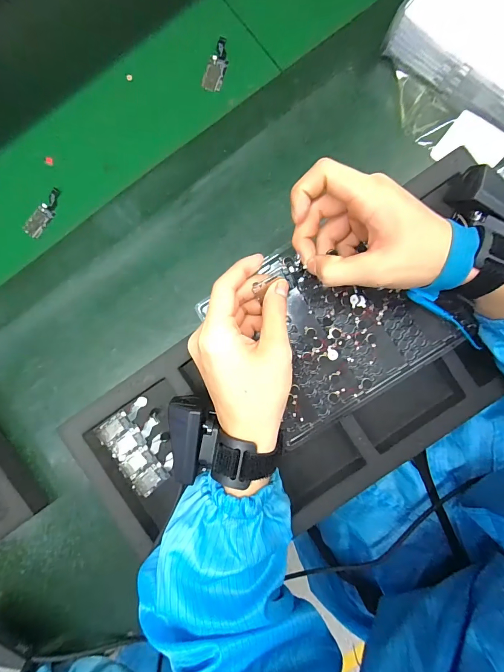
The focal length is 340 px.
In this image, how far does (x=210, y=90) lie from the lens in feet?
1.23

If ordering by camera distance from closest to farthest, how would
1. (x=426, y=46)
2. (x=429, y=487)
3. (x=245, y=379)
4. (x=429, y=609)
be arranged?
(x=245, y=379), (x=429, y=609), (x=426, y=46), (x=429, y=487)

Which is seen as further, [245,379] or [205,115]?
[205,115]

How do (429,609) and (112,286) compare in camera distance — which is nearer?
(429,609)

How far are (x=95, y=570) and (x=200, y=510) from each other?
0.21 m

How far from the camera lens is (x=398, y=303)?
12.73 inches

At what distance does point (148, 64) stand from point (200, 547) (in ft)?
1.59

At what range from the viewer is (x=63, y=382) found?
0.38 metres

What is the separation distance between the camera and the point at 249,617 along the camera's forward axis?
25.0 cm

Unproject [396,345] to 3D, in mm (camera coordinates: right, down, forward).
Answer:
(140, 10, 329)

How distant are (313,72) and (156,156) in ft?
0.64

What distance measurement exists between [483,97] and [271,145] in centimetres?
21.0

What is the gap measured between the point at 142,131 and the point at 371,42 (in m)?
0.27

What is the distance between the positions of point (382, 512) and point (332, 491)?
0.15 m

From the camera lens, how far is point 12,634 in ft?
1.20

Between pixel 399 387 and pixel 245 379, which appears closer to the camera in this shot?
pixel 245 379

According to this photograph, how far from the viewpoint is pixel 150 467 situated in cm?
35.6

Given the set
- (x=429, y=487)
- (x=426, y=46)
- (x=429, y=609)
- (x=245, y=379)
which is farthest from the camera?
(x=429, y=487)

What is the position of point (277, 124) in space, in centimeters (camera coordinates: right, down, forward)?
(2.8, -22.8, 36.5)

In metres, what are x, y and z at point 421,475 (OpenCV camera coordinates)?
(0.212, 0.175, 0.424)

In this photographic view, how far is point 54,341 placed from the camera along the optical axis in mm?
373

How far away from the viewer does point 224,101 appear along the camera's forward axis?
375 mm

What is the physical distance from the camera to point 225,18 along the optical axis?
0.38m
